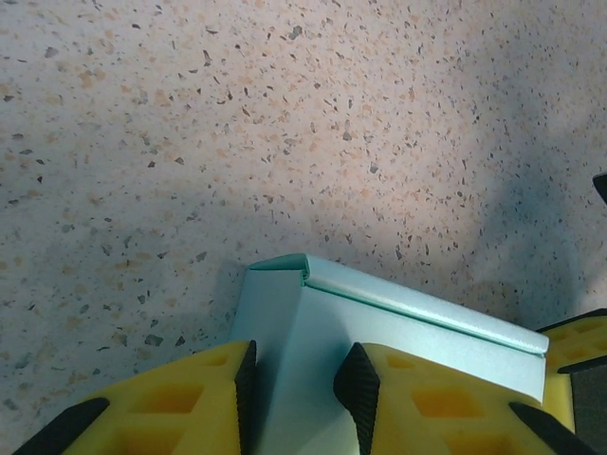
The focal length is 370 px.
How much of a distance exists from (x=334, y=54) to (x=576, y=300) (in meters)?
0.194

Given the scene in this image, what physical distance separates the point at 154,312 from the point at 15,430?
0.042 metres

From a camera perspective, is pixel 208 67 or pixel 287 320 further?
pixel 208 67

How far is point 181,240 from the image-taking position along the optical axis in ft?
0.378

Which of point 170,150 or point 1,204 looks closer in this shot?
point 1,204

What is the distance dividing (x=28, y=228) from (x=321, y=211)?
91 millimetres

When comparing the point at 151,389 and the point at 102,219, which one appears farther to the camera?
the point at 102,219

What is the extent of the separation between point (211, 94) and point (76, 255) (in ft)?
0.215

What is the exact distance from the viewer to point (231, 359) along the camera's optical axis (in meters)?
0.079

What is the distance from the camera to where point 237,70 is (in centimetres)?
12.9

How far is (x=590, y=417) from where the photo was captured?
0.406 feet

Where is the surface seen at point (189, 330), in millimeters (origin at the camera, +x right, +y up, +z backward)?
(-35, -32, -114)

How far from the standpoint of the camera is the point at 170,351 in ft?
0.363

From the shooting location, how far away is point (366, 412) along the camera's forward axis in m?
0.077

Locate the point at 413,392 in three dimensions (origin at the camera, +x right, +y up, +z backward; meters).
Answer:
(0.020, -0.030, -0.067)

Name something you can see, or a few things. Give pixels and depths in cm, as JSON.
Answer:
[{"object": "box", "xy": [408, 327], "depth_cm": 10.0}]

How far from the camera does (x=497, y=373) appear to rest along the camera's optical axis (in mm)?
114

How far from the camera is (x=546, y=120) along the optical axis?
21.5cm
